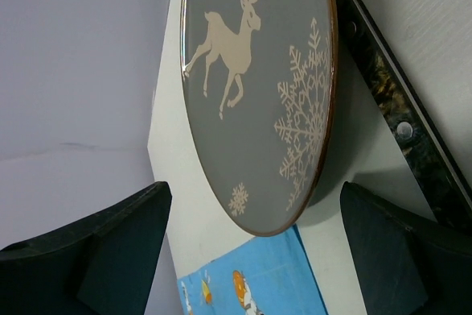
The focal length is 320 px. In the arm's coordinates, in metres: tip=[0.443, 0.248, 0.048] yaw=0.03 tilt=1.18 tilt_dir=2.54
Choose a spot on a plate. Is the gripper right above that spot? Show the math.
Plate: at (260, 37)
Spot straight below the gripper: (299, 180)
Gap right in the image ≈ -0.056 m
Gap up in the image ≈ 0.072 m
Image right, in the arm's axes = (cos(yaw), sin(yaw)) = (cos(0.03), sin(0.03)) = (1.000, 0.030)
Image up, in the arm's axes = (-sin(yaw), cos(yaw)) = (-0.030, 1.000)
Move = gap right * image right + gap up * image up = -0.056 * (1.000, 0.030) + 0.072 * (-0.030, 1.000) = (-0.058, 0.070) m
New position = tip + move = (0.443, 0.248) + (-0.058, 0.070) = (0.385, 0.318) m
Distance to move = sqrt((-0.058)^2 + 0.070^2) = 0.091 m
Lined up (within 0.02 m)? 0.091 >= 0.02, so no
